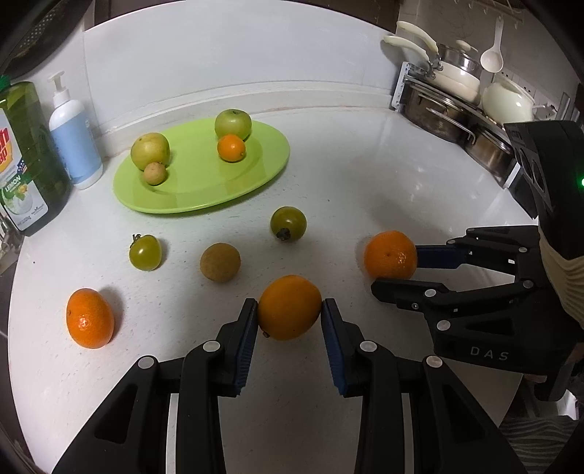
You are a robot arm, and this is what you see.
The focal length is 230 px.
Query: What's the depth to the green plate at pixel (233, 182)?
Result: Around 21.1 centimetres
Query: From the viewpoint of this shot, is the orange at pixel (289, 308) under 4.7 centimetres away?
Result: No
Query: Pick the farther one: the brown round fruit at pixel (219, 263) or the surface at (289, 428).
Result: The brown round fruit at pixel (219, 263)
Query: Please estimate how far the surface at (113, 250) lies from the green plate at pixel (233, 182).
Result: Around 13.7 centimetres
